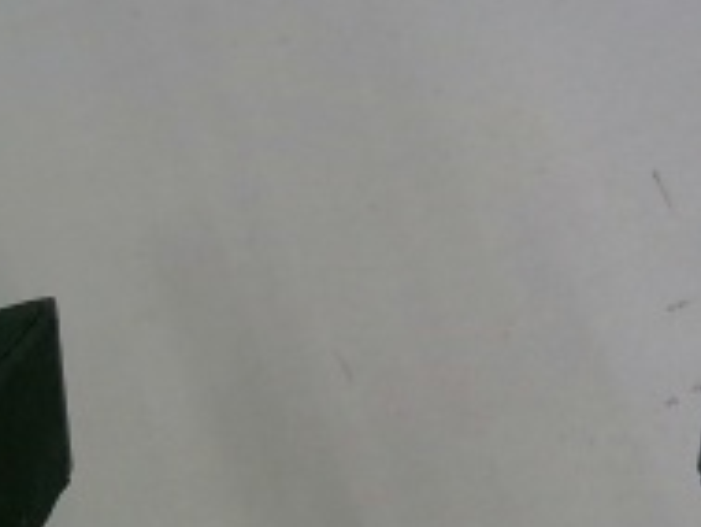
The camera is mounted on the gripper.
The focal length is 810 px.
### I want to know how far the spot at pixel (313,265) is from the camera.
10.0 inches

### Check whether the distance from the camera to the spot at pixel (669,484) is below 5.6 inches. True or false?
false

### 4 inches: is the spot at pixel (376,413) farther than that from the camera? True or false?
true

